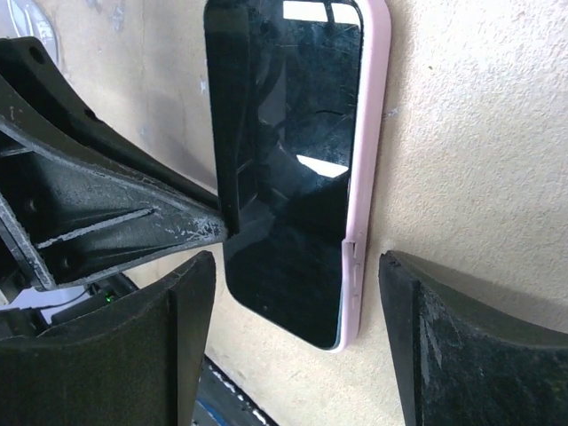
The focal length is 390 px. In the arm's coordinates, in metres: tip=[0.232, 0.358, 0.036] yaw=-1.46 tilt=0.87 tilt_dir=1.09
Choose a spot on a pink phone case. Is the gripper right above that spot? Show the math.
Pink phone case: pixel (356, 216)
Where the gripper would land: (317, 247)
Error right in the image ≈ 0.016 m
Error up in the image ≈ 0.017 m
Image right, in the arm's axes = (cos(yaw), sin(yaw)) = (cos(-1.46), sin(-1.46)) = (0.111, -0.994)
Image up, in the arm's axes = (-sin(yaw), cos(yaw)) = (0.994, 0.111)
Move = error right · image right + error up · image up = 0.016 · (0.111, -0.994) + 0.017 · (0.994, 0.111) = (0.019, -0.014) m
Target = tip + move = (0.232, 0.358) + (0.019, -0.014) = (0.251, 0.344) m
Distance to move = √(0.019² + (-0.014)²) = 0.024 m
Lined up (within 0.02 m)? 0.024 ≥ 0.02, so no
